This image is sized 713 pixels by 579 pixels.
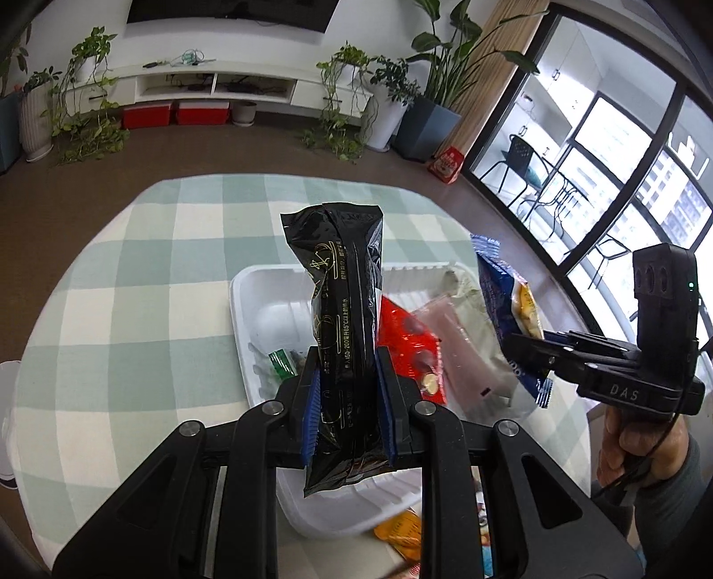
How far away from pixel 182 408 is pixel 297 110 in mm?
2172

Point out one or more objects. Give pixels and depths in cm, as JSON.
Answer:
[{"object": "pink packet", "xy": [459, 351], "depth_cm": 23.6}, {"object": "white tray", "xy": [248, 320], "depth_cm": 18.2}, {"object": "black snack packet", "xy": [345, 339], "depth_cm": 9.8}, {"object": "checked tablecloth", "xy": [133, 276], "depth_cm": 18.5}, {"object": "red packet", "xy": [407, 344], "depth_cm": 18.6}]

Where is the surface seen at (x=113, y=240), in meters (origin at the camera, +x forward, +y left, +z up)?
(0.194, 0.227, 0.044)

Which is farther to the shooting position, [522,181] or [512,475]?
[522,181]

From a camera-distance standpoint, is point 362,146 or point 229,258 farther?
point 362,146

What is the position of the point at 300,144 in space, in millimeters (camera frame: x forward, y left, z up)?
(1553, 294, 890)

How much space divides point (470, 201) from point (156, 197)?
2.256 meters

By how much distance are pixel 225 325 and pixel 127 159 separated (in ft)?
4.646

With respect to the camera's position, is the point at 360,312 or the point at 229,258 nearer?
the point at 360,312

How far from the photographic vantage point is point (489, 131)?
2.082 meters

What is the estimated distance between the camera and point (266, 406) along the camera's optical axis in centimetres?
7.3

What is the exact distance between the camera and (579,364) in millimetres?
123

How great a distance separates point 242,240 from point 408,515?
275 mm

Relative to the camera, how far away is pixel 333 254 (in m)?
0.109

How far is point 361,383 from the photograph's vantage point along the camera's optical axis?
9.5 centimetres

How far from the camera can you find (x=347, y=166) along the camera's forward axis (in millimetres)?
1563

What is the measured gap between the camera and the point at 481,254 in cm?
18.8

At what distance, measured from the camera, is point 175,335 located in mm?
175
